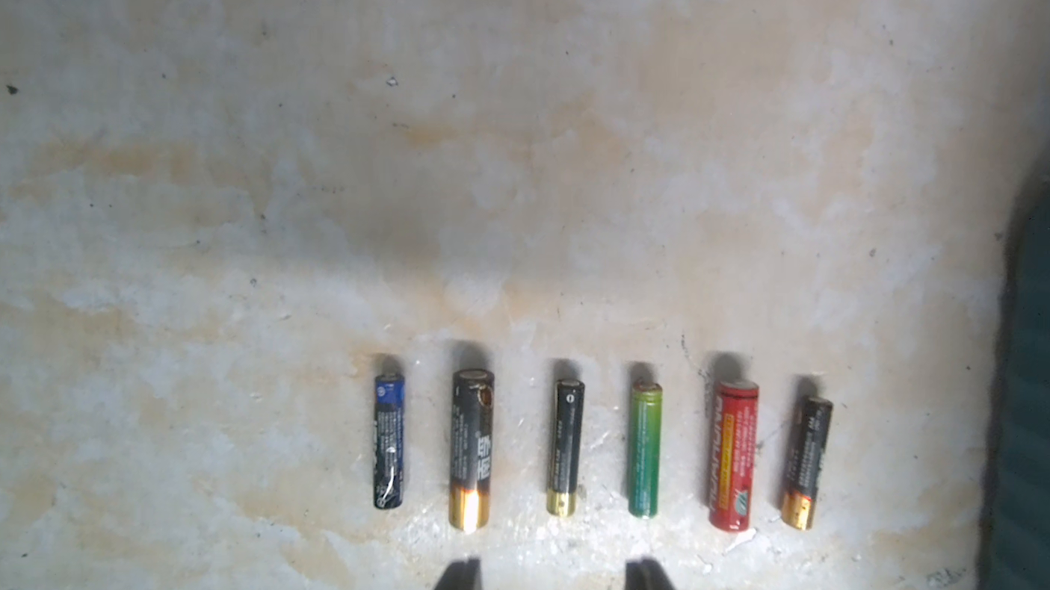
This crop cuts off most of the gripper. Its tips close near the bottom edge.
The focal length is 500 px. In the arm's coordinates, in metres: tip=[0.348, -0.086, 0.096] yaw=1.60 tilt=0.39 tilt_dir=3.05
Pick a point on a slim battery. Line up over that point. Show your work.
Slim battery: pixel (566, 390)
Where the gripper would land: (556, 443)
Error right in the image ~ 0.003 m
Error up in the image ~ 0.016 m
Image right, in the arm's axes = (cos(yaw), sin(yaw)) = (cos(1.60), sin(1.60)) = (-0.029, 1.000)
Image up, in the arm's axes = (-sin(yaw), cos(yaw)) = (-1.000, -0.029)
Move = error right * image right + error up * image up = 0.003 * (-0.029, 1.000) + 0.016 * (-1.000, -0.029) = (-0.016, 0.003) m
Target = tip + move = (0.348, -0.086) + (-0.016, 0.003) = (0.332, -0.083) m
Length of the move = sqrt((-0.016)**2 + 0.003**2) = 0.016 m
Lined up to begin with (within 0.02 m)? 0.016 < 0.02, so yes
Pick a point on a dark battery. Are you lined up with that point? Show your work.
Dark battery: pixel (386, 384)
Where the gripper would land: (556, 443)
Error right in the image ~ -0.054 m
Error up in the image ~ 0.020 m
Image right, in the arm's axes = (cos(yaw), sin(yaw)) = (cos(1.60), sin(1.60)) = (-0.029, 1.000)
Image up, in the arm's axes = (-sin(yaw), cos(yaw)) = (-1.000, -0.029)
Move = error right * image right + error up * image up = -0.054 * (-0.029, 1.000) + 0.020 * (-1.000, -0.029) = (-0.018, -0.055) m
Target = tip + move = (0.348, -0.086) + (-0.018, -0.055) = (0.330, -0.141) m
Length of the move = sqrt((-0.018)**2 + (-0.055)**2) = 0.058 m
Lined up (within 0.02 m)? 0.058 >= 0.02, so no
